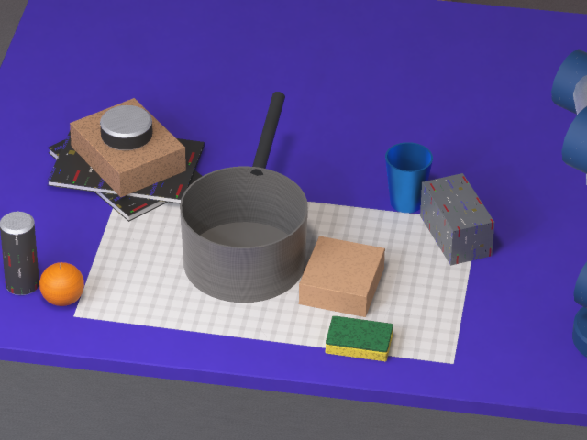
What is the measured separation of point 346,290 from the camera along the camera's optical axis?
3542mm

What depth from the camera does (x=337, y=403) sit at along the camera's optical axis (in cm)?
464.0

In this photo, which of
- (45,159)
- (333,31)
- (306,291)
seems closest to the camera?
(306,291)

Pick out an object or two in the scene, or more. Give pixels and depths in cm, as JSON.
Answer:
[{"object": "can", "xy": [19, 253], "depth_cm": 353.1}]

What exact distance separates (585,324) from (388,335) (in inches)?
11.87

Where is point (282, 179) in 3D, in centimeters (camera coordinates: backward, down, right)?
(-364.5, -6.5, -1.8)

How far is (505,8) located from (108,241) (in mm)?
952

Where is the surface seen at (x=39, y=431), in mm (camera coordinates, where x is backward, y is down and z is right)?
(-4573, 421, -505)

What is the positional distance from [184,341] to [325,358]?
0.714 feet

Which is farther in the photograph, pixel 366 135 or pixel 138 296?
pixel 366 135

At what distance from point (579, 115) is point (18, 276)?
932mm

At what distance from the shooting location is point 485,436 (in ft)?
15.00

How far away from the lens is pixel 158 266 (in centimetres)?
364.7

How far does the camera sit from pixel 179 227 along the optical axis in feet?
12.20

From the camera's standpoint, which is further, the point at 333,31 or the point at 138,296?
the point at 333,31

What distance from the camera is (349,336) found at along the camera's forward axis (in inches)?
137.34

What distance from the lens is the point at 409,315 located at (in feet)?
11.69

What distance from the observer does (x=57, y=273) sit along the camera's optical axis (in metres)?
3.54
